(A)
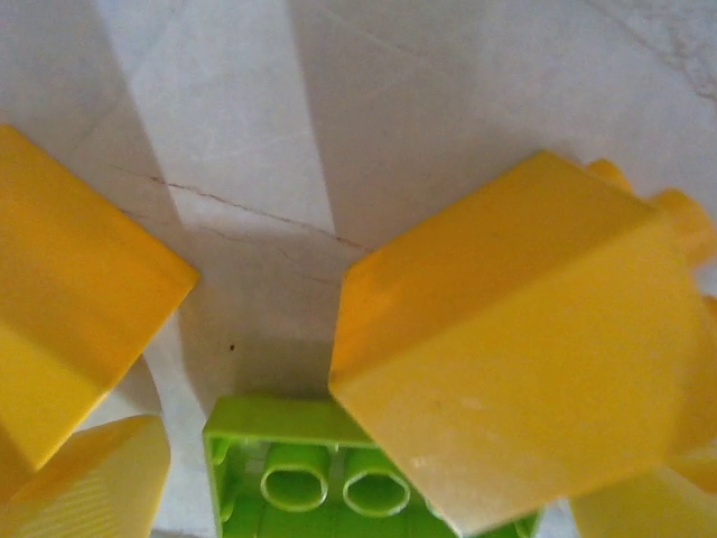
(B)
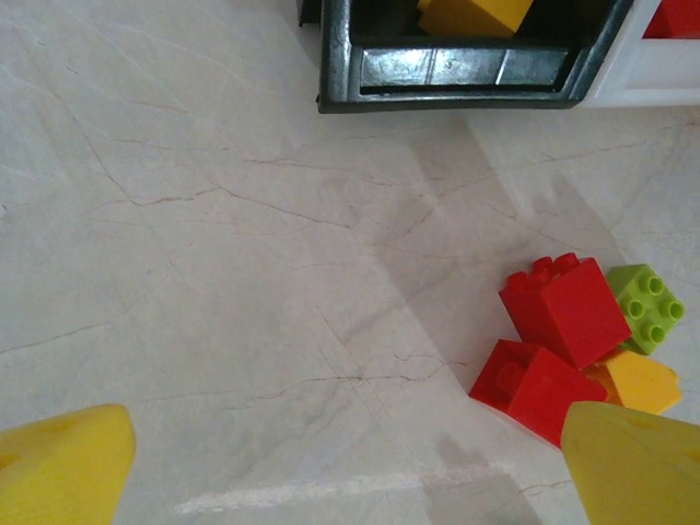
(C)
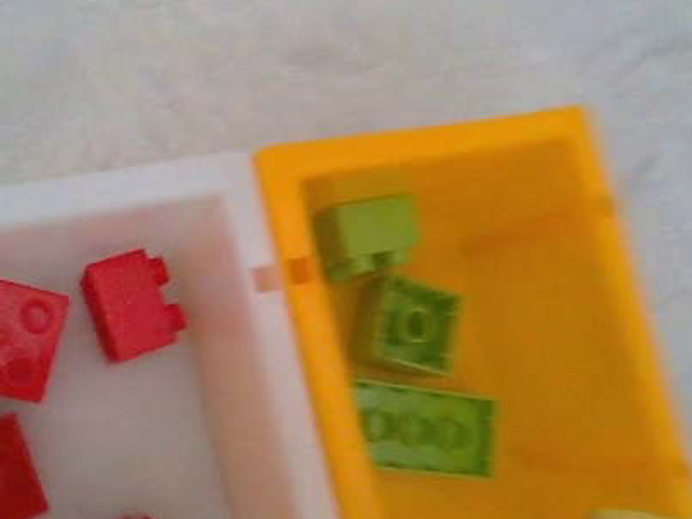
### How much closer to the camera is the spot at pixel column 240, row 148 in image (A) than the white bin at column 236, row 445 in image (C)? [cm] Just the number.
13.8

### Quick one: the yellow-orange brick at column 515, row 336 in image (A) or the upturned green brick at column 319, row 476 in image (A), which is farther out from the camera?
upturned green brick

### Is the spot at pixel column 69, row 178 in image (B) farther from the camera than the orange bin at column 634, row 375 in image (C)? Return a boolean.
False

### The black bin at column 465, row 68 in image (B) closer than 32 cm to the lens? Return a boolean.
True

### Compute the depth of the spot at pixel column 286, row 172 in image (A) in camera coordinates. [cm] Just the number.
7.1

